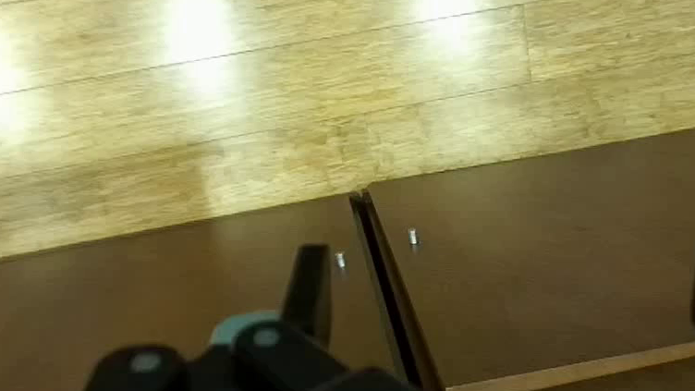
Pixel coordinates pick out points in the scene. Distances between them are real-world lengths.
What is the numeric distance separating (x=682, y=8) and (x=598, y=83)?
0.516 feet

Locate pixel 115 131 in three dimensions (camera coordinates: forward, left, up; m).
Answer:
(0.994, 0.332, 0.092)

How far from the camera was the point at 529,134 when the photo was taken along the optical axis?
39.36 inches

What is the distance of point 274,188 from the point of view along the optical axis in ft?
3.335

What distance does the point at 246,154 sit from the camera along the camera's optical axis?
100.4 cm

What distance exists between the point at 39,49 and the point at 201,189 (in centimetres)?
29.3

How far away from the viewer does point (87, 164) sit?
1.004 metres

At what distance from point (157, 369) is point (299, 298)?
3.4cm

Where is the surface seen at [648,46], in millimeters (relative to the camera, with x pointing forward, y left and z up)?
(968, -440, 218)

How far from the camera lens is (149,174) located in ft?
3.311

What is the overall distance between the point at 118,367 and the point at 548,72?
954 mm

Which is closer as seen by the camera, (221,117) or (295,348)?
(295,348)

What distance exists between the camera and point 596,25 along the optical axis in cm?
96.2

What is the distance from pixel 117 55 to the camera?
97.0cm

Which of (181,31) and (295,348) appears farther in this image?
(181,31)

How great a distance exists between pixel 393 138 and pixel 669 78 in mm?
418

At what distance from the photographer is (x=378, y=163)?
1.009m

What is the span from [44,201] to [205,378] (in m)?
0.990

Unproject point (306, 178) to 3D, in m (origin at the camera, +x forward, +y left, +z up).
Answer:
(1.014, 0.060, 0.025)

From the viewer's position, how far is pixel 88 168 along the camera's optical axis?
1.005 meters
